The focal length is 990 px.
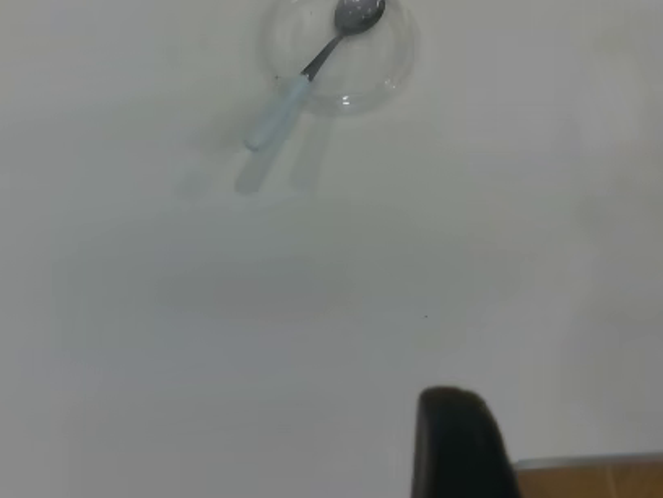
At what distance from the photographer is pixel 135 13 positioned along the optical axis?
0.563 meters

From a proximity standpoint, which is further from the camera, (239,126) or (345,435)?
(239,126)

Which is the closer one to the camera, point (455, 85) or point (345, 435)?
point (345, 435)

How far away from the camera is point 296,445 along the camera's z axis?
467 millimetres

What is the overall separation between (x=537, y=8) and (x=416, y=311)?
199mm

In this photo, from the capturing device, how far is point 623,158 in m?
0.536

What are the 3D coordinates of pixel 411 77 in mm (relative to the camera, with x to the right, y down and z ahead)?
(44, -95, 553)

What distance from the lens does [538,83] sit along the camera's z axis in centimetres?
55.4

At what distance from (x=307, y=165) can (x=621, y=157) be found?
165mm

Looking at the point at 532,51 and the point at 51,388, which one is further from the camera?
the point at 532,51

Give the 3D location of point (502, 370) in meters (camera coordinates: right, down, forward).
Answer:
(0.082, 0.058, 0.487)

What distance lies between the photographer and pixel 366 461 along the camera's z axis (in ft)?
1.528

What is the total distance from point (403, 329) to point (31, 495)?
0.629 feet

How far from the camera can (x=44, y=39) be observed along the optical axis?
1.815 feet

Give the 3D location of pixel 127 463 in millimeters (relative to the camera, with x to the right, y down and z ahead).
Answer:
(-95, 99, 460)

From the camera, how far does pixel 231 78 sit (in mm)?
548

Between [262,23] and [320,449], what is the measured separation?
9.66 inches

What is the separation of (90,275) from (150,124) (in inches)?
3.64

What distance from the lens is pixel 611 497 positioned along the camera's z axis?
49.13 inches

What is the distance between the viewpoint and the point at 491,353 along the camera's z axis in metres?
0.489

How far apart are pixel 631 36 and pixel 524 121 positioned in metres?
0.084
